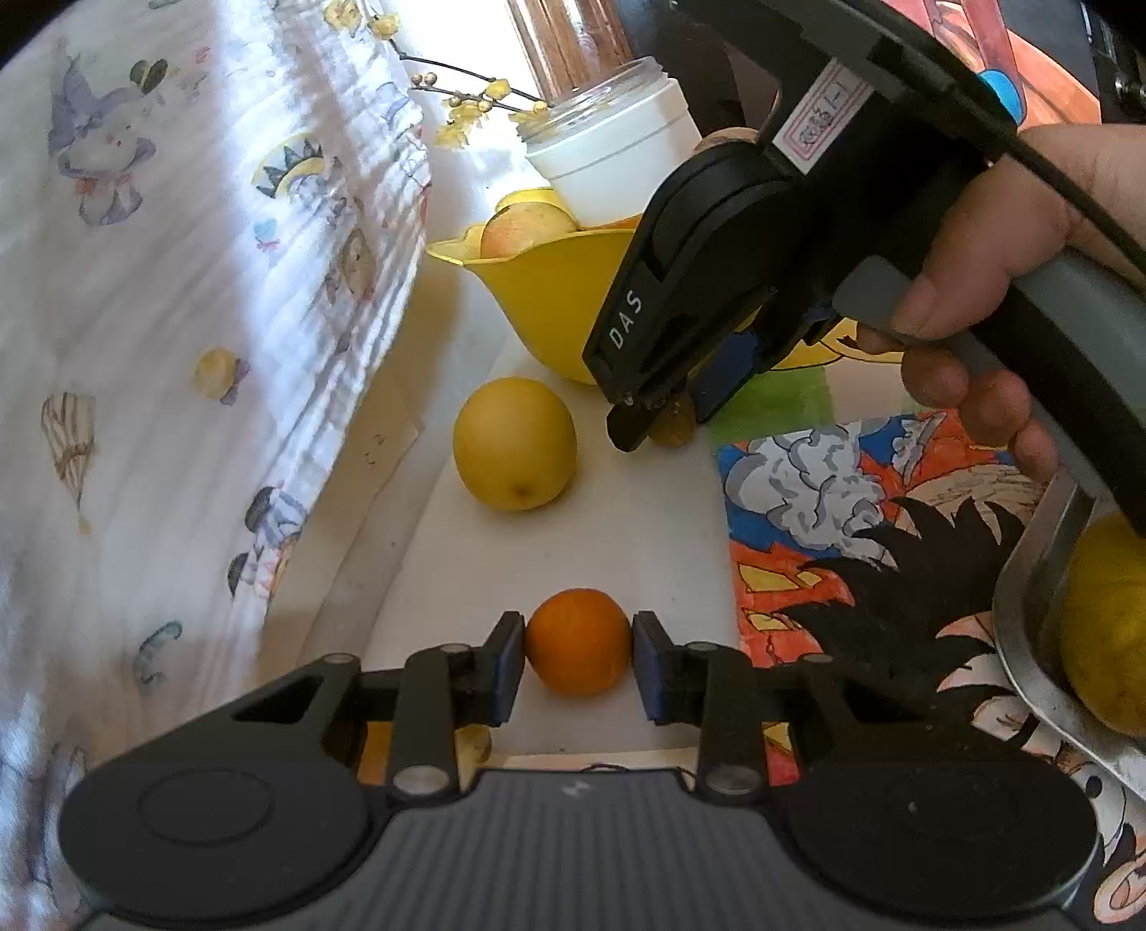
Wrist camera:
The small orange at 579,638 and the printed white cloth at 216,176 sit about 0.182 m from each other.
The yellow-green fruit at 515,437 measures 0.051 m across.
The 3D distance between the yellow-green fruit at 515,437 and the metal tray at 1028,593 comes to 0.193 m.
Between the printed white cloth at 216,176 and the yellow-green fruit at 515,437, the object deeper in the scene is the yellow-green fruit.
